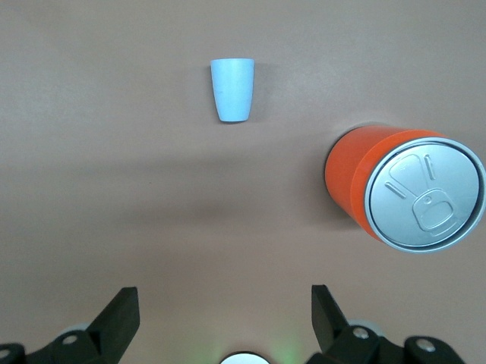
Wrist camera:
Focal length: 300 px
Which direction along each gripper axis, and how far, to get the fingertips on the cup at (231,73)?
It's 0.8 cm left, 20.5 cm up and 36.0 cm forward in the gripper's frame.

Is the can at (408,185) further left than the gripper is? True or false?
False.

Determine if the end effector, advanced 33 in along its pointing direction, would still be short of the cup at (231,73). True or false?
False.

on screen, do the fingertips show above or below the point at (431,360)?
In the 2D image, the fingertips are above the point at (431,360).

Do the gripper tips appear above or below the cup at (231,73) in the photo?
The gripper tips appear below the cup at (231,73) in the photo.

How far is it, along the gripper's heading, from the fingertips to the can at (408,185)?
That'd be 23.8 cm.

